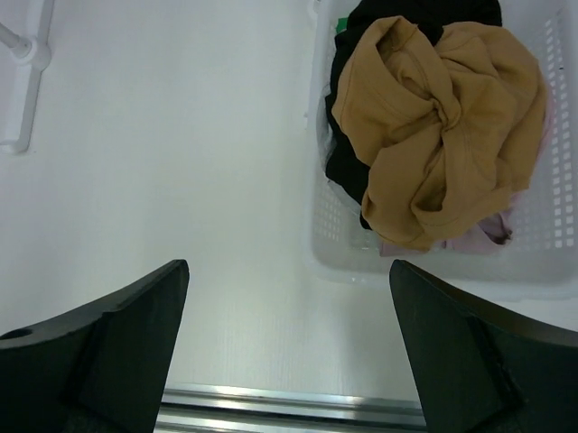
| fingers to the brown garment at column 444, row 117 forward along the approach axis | 19.0 centimetres |
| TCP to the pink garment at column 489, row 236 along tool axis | 15.2 centimetres |
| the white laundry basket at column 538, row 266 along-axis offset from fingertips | 11.2 centimetres |
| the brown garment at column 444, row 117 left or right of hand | right |
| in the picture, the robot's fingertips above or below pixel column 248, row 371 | above |
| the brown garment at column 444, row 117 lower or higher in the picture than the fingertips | higher |
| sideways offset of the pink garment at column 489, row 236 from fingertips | right by 21.8 centimetres |
